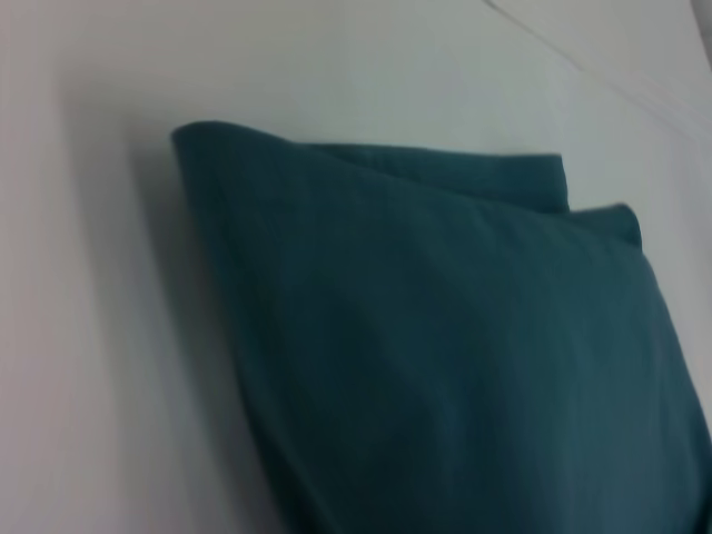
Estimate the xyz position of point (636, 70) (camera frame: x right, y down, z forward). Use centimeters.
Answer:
(23.1, -16.2, 55.0)

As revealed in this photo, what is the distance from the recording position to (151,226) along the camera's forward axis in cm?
19.1

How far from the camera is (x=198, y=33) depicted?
0.740 feet

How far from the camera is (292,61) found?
25.5cm

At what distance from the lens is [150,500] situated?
0.546 feet

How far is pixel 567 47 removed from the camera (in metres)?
0.458

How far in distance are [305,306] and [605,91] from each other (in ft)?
1.209

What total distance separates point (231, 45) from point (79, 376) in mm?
128

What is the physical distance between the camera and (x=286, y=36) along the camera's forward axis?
25.7 cm

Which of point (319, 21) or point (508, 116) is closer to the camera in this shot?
point (319, 21)

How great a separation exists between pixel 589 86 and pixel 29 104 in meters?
0.387

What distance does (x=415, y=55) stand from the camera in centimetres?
31.8

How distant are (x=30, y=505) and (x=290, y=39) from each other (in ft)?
0.601

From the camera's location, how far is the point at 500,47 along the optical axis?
384mm

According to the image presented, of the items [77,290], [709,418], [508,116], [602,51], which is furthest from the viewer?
[602,51]

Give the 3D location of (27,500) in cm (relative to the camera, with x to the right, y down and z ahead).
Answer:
(-7.0, 5.0, 14.8)

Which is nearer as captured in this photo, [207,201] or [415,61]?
[207,201]

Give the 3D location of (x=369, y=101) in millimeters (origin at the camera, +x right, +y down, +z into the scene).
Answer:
(9, -71, 282)

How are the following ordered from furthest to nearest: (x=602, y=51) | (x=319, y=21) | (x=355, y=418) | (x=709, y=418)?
1. (x=602, y=51)
2. (x=709, y=418)
3. (x=319, y=21)
4. (x=355, y=418)

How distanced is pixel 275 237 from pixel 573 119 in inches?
11.42

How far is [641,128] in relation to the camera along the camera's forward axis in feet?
1.685

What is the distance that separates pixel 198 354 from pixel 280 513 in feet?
0.165

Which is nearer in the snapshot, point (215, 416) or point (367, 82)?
point (215, 416)
